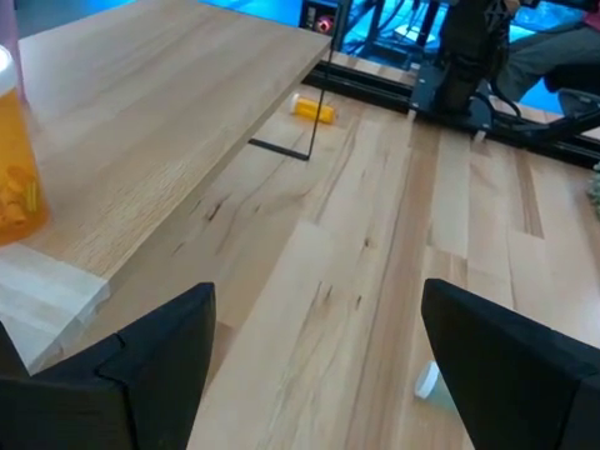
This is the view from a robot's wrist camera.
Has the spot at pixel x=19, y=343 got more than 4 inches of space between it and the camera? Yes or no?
Yes.

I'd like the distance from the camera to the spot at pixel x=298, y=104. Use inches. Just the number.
23.2

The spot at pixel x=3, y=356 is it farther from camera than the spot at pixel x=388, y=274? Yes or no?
No.

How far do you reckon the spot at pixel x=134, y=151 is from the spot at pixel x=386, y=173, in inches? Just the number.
14.4

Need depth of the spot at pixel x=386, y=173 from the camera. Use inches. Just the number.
20.5

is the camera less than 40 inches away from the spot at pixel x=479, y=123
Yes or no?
Yes.

